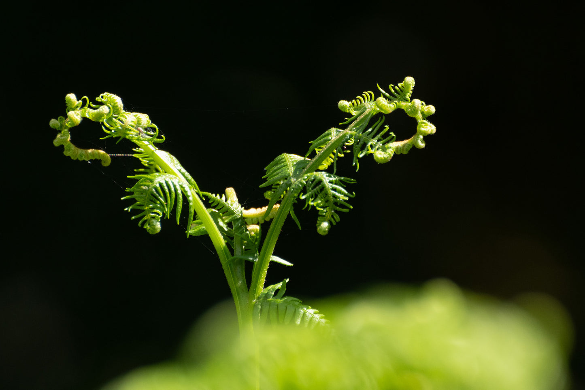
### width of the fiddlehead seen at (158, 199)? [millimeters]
23 mm

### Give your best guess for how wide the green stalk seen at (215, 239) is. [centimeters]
0.4 cm

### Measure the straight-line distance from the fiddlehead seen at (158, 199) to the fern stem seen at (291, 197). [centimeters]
4.5 cm

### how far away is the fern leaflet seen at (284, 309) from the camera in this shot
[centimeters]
22.7 cm

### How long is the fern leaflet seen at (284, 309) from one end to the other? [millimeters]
25 mm

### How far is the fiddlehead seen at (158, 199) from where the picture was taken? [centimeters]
23.0 cm

